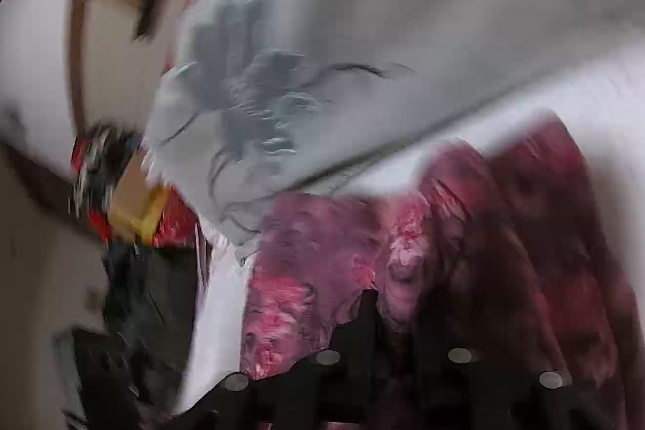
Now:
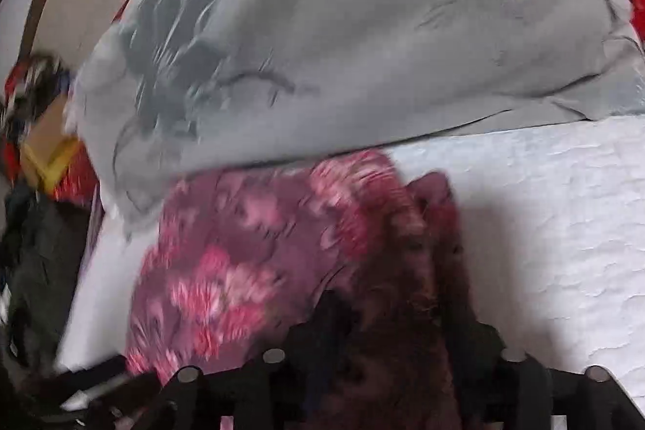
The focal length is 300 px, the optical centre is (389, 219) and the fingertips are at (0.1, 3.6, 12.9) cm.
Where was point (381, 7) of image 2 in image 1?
out of view
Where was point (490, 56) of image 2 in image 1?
out of view
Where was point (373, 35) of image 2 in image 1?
[445, 0]
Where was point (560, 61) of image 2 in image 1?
out of view
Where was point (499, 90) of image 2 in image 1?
[577, 21]
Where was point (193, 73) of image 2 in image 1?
[268, 86]
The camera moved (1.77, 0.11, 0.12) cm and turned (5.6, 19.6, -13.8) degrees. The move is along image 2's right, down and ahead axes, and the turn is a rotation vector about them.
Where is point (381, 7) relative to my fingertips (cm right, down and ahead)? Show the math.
Same point in image 1: out of view, so can't triangulate
Depth by eye ≈ 13.2 cm
Right of the camera ≈ -0.4 cm
Down from the camera ≈ -11.5 cm
Offset = (right, down, depth) − fingertips = (-0.4, -11.5, 13.2) − (0.1, 3.6, 12.9) = (-0.5, -15.1, 0.3) cm
Between the fingers? no
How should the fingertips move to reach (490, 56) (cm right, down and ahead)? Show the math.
Same point in image 1: out of view, so can't triangulate
Depth by eye ≈ 14.3 cm
Right of the camera ≈ 5.7 cm
Down from the camera ≈ -9.1 cm
Offset = (right, down, depth) − fingertips = (5.7, -9.1, 14.3) − (0.1, 3.6, 12.9) = (5.6, -12.7, 1.4) cm
Between the fingers? no
